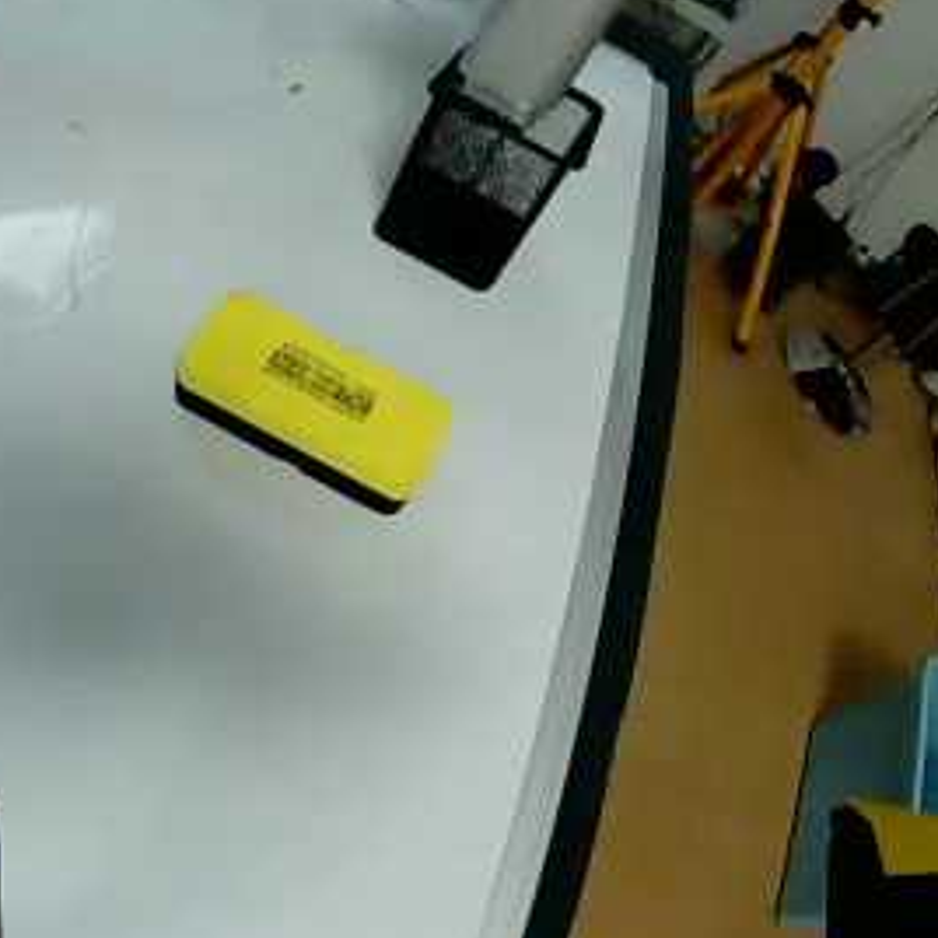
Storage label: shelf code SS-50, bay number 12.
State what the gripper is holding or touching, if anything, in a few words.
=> Nothing that can be clearly seen.
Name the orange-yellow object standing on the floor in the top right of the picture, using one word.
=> Tripod
i need the depth for the eraser at pixel (x=309, y=397)
=> 292mm
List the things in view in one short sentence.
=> A yellow and black whiteboard eraser, a black mesh container, a white table with a dark edge, an orange-yellow tripod and some equipment on a brown floor are in view.
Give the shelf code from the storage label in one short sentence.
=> The shelf code is SS-50.
